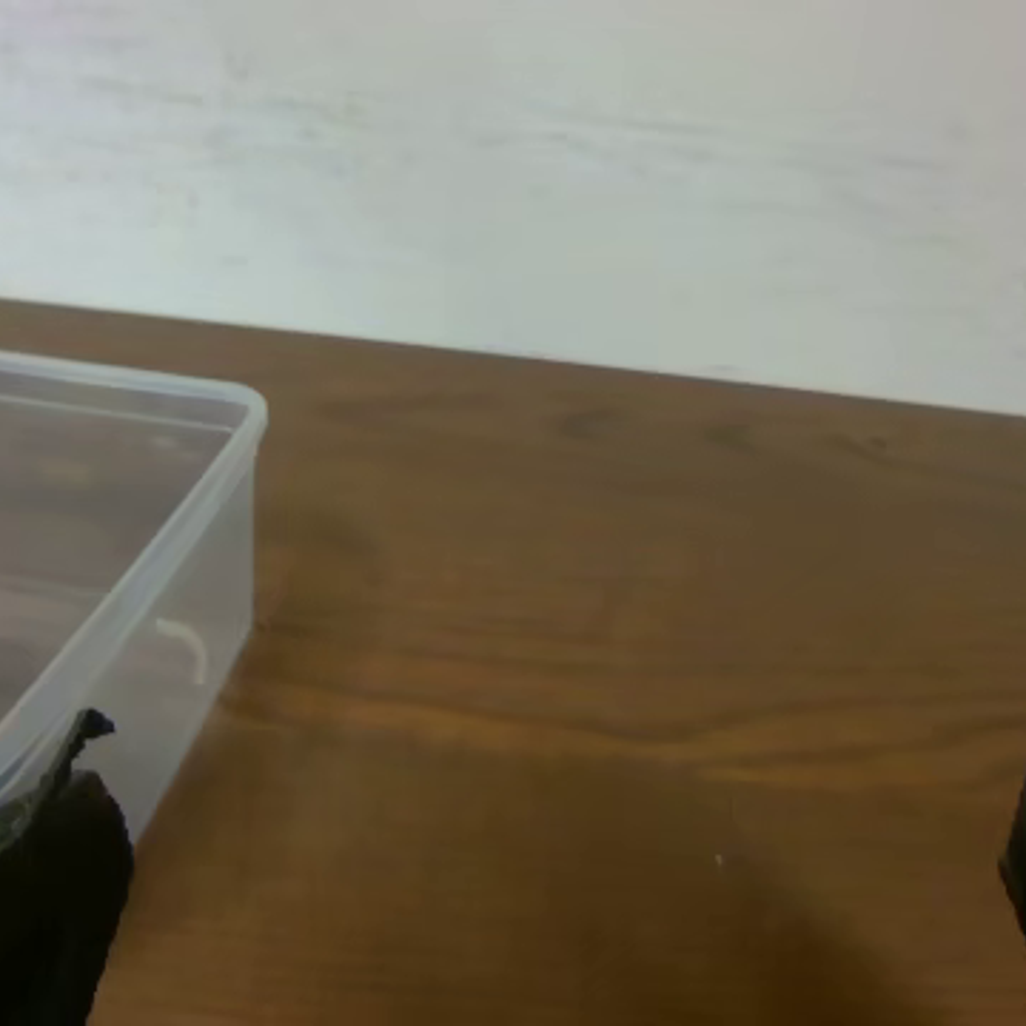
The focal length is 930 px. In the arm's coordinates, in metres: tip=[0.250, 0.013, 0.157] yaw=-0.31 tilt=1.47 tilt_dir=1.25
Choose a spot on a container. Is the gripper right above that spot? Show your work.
Container: pixel (7, 485)
Spot straight below the gripper: below the image
Offset right in the image ~ -0.197 m
Offset up in the image ~ 0.231 m
Image right, in the arm's axes = (cos(yaw), sin(yaw)) = (cos(-0.31), sin(-0.31)) = (0.952, -0.305)
Image up, in the arm's axes = (-sin(yaw), cos(yaw)) = (0.305, 0.952)
Move = offset right * image right + offset up * image up = -0.197 * (0.952, -0.305) + 0.231 * (0.305, 0.952) = (-0.117, 0.280) m
New position = tip + move = (0.250, 0.013) + (-0.117, 0.280) = (0.133, 0.293) m
Length of the move = sqrt((-0.117)**2 + 0.280**2) = 0.303 m
Lined up (within 0.02 m)? 0.303 >= 0.02, so no
